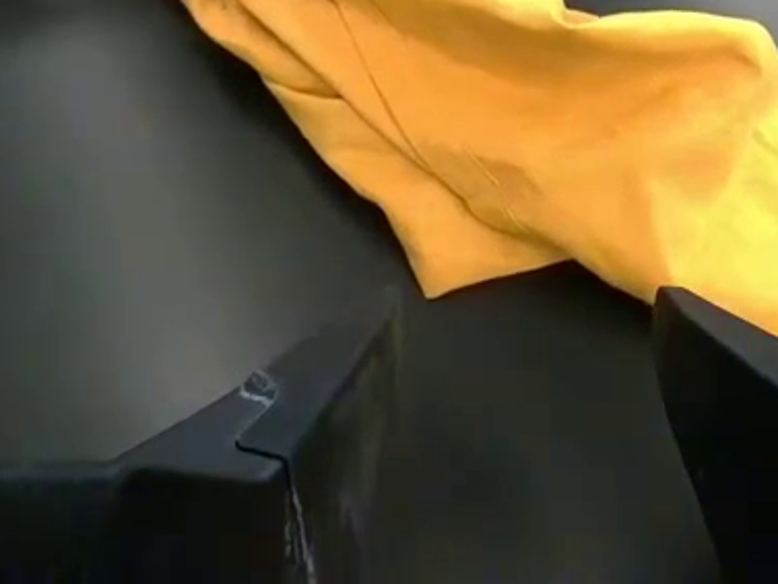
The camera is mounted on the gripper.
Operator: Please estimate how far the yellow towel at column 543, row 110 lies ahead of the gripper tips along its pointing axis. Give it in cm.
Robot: 12.4 centimeters.
